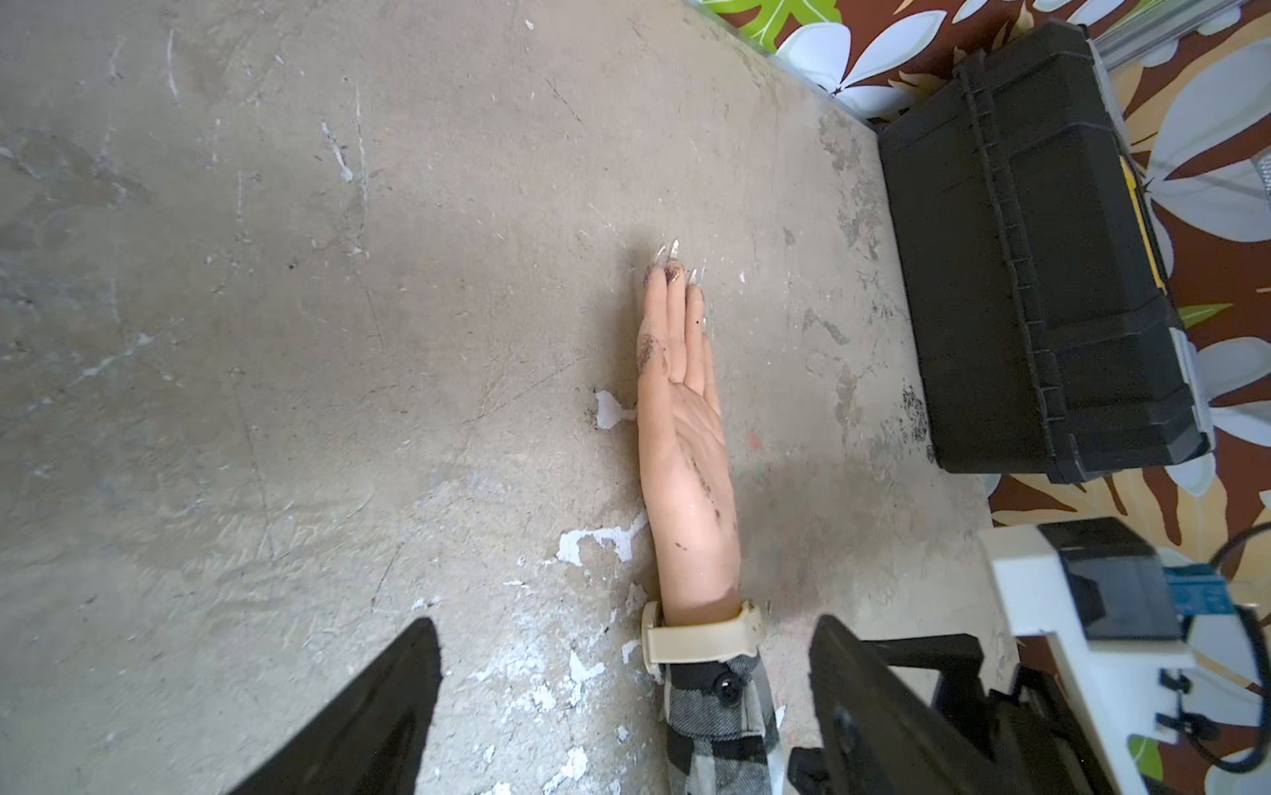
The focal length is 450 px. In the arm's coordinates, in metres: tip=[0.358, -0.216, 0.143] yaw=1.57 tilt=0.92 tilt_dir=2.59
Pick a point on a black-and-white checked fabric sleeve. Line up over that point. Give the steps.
Black-and-white checked fabric sleeve: at (725, 757)
Going straight down, the gripper lands at: (464, 582)
Offset right in the image: about 0.112 m
Offset up in the image: about -0.074 m
Image right, in the arm's axes = (cos(yaw), sin(yaw)) = (cos(1.57), sin(1.57)) = (0.001, 1.000)
Image up, in the arm's axes = (-sin(yaw), cos(yaw)) = (-1.000, 0.001)
Move = offset right * image right + offset up * image up = 0.112 * (0.001, 1.000) + (-0.074) * (-1.000, 0.001) = (0.074, 0.112) m
New position = tip + move = (0.358, -0.216) + (0.074, 0.112) = (0.432, -0.104) m
Length of the move = sqrt(0.074^2 + 0.112^2) = 0.134 m
Lined up before the move (within 0.02 m)? 0.134 >= 0.02, so no
